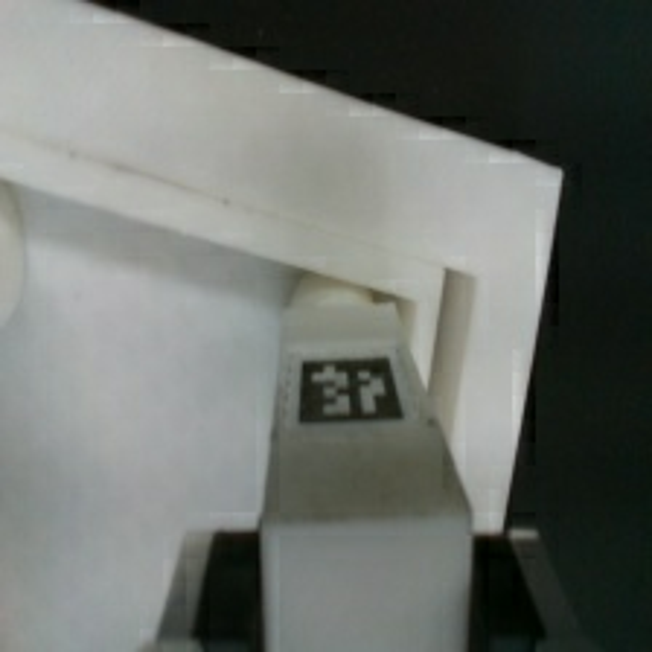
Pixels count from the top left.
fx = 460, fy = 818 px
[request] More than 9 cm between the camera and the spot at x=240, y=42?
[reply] yes
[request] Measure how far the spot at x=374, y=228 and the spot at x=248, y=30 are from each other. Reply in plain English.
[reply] From the spot at x=374, y=228 to the spot at x=248, y=30 it is 5.3 cm.
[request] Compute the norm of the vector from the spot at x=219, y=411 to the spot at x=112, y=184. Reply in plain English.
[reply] The distance separating the spot at x=219, y=411 and the spot at x=112, y=184 is roughly 5.7 cm.
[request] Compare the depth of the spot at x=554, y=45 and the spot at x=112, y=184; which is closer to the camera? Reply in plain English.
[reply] Between the spot at x=554, y=45 and the spot at x=112, y=184, the one closer to the camera is the spot at x=112, y=184.
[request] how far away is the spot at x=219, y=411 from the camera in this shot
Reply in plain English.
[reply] In this image, the depth of the spot at x=219, y=411 is roughly 15.8 cm.
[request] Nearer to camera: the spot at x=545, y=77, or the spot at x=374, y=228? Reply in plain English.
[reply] In the comparison between the spot at x=545, y=77 and the spot at x=374, y=228, the closer to the camera is the spot at x=374, y=228.
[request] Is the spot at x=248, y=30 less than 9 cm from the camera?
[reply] no
